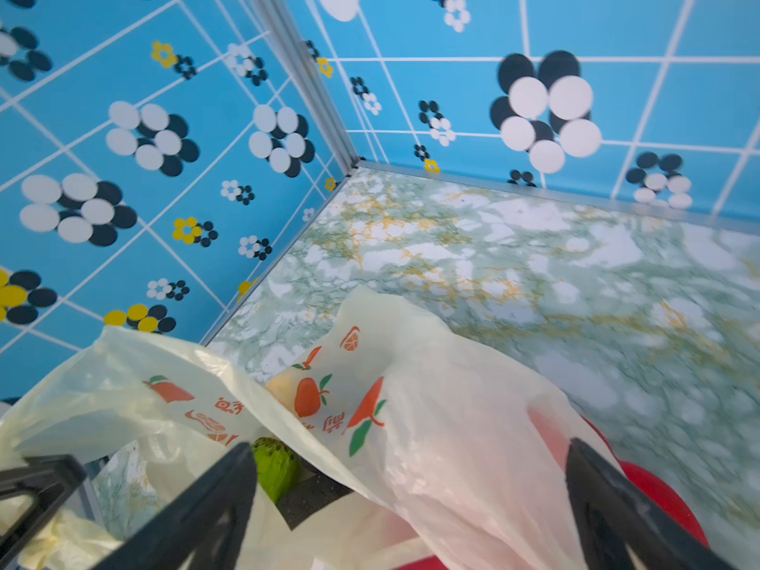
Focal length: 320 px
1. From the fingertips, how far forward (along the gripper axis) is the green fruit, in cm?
17.2 centimeters.
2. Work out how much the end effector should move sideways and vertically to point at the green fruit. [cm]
Left 14.8 centimeters / down 24.3 centimeters.
